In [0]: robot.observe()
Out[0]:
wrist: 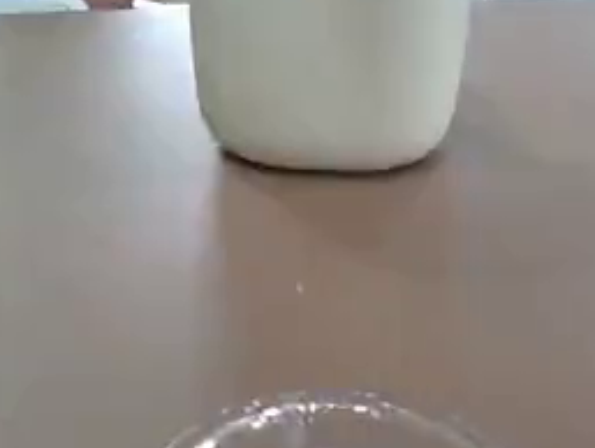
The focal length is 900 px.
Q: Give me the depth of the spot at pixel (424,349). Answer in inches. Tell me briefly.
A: 12 inches or so.
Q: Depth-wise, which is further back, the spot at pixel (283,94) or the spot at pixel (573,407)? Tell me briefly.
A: It's the spot at pixel (283,94).
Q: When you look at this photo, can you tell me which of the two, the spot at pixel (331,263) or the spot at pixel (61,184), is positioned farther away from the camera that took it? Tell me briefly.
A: The spot at pixel (61,184).
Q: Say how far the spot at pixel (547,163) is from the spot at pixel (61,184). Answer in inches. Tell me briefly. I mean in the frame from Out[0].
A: Roughly 9 inches in a straight line.
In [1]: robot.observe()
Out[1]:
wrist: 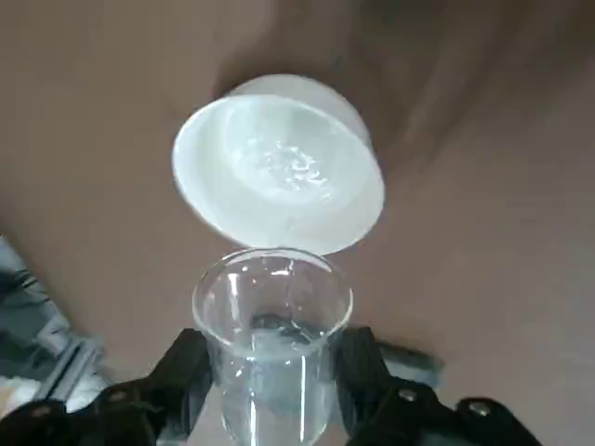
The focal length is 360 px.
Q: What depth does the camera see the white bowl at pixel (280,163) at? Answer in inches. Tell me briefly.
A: 9 inches or so.
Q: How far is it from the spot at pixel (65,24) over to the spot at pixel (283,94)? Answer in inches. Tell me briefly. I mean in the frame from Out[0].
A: Close to 12 inches.
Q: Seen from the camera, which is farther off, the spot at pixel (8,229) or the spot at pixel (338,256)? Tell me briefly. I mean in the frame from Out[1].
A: The spot at pixel (8,229), it's more distant.
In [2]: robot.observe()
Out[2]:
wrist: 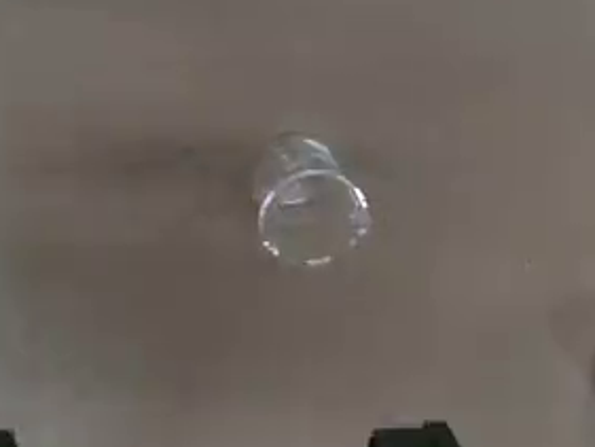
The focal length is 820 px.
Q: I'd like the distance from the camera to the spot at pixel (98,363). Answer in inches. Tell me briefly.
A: It's roughly 22 inches from the lens.
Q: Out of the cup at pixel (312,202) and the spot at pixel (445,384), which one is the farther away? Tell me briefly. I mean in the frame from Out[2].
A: It's the spot at pixel (445,384).
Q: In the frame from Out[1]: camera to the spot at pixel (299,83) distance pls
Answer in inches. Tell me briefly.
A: Somewhere near 7 inches.
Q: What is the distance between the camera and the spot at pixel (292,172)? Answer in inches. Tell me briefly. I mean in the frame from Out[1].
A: Maybe 9 inches.
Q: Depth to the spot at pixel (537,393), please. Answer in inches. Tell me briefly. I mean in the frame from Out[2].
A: The depth is 25 inches.
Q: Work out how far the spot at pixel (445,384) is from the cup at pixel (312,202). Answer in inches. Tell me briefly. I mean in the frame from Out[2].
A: Straight line: 7 inches.
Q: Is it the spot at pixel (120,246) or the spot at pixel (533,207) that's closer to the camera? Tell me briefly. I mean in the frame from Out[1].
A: Closer: the spot at pixel (533,207)
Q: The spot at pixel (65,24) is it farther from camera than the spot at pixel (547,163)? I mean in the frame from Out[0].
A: Yep.
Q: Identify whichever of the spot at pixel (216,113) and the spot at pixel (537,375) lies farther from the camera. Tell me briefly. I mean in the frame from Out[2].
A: Looks like the spot at pixel (537,375).
